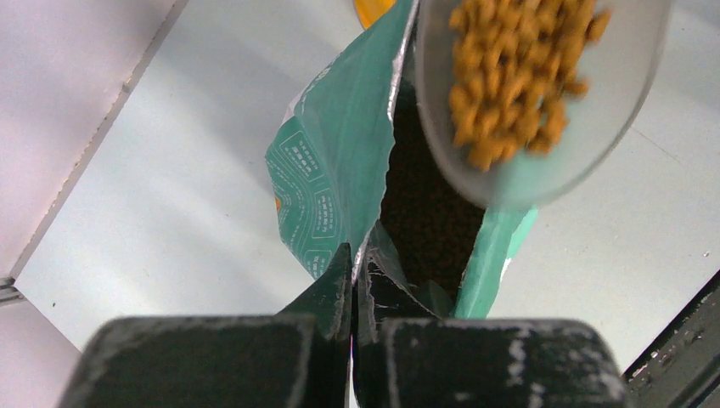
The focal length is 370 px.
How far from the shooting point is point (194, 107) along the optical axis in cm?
49.5

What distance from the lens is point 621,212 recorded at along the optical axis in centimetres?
39.3

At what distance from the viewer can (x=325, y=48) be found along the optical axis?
0.457 metres

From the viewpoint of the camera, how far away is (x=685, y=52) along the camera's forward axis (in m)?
0.381

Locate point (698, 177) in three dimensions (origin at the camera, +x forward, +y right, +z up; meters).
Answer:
(0.379, 0.352, 0.029)

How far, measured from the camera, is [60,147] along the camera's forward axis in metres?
0.504

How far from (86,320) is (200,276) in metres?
0.203

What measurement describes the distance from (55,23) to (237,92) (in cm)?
20.1

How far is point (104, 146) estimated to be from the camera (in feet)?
1.723

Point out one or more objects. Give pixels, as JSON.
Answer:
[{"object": "bag", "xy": [425, 212]}]

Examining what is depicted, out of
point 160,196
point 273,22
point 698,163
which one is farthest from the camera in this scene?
point 160,196

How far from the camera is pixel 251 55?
0.478 m

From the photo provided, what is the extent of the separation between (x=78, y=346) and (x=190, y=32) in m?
0.483

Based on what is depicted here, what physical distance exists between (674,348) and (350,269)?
44.9 centimetres

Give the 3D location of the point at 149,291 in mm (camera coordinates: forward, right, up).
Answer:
(510, -300, -121)

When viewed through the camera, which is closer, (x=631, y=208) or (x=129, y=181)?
(x=631, y=208)

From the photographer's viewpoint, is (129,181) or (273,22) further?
(129,181)

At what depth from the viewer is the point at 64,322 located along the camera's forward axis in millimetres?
540
